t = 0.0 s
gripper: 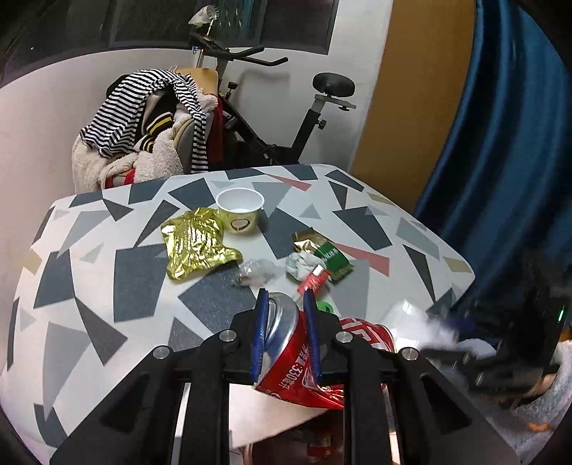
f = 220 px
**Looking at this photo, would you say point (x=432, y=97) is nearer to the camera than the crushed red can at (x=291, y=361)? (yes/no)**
No

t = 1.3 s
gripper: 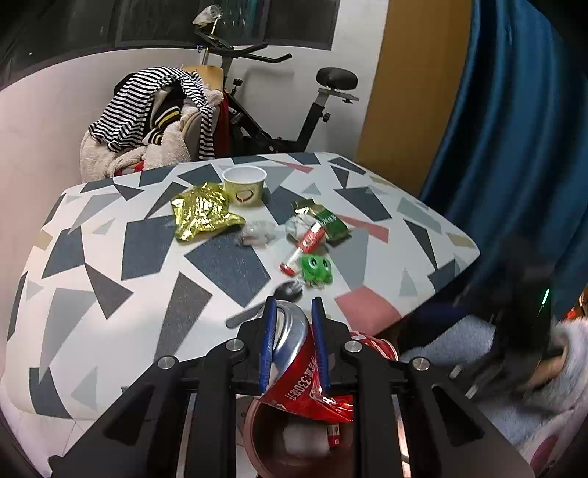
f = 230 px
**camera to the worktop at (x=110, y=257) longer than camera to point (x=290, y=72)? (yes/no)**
No

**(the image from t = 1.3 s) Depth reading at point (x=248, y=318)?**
0.248 m

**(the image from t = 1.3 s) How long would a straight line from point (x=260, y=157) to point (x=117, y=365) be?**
0.625 m

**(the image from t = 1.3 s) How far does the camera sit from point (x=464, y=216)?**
0.577 m

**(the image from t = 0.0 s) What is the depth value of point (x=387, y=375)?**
0.063 m

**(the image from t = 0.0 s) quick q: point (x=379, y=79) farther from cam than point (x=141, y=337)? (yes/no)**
Yes

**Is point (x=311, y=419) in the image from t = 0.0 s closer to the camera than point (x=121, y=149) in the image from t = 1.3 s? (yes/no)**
Yes

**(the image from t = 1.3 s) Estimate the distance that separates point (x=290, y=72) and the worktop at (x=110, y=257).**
1.372 m

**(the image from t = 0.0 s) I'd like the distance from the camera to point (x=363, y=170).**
0.740 m

